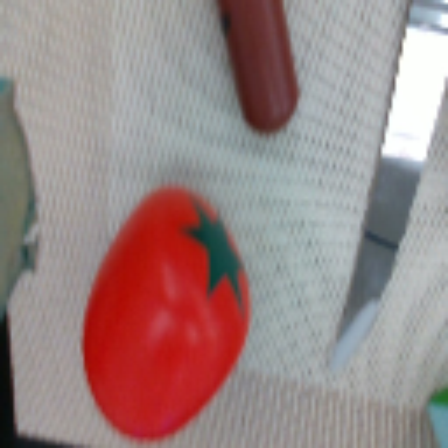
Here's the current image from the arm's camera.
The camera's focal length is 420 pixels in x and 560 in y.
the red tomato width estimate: 0.05 m
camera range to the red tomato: 0.13 m
